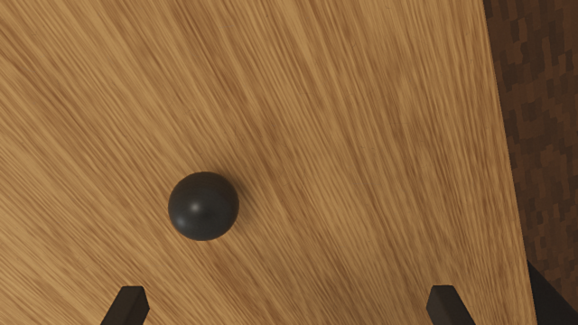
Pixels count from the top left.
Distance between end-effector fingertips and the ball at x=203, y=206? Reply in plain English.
Right now, the ball at x=203, y=206 is 2.7 in from the gripper tips.

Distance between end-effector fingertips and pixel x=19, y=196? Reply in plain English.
Right now, pixel x=19, y=196 is 7.6 in from the gripper tips.

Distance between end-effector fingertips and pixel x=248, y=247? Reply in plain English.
Right now, pixel x=248, y=247 is 4.4 in from the gripper tips.

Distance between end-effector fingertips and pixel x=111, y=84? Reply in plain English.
Right now, pixel x=111, y=84 is 5.6 in from the gripper tips.

